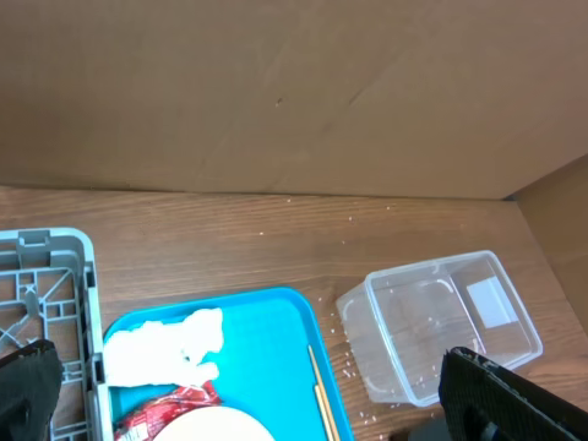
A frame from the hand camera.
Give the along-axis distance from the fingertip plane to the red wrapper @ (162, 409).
0.24 metres.
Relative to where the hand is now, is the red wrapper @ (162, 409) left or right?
Left.
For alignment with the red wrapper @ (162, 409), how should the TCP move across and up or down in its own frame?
Left by 0.10 metres, down by 0.32 metres.
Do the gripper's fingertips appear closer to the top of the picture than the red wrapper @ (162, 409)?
Yes.
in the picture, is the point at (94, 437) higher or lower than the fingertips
Lower.
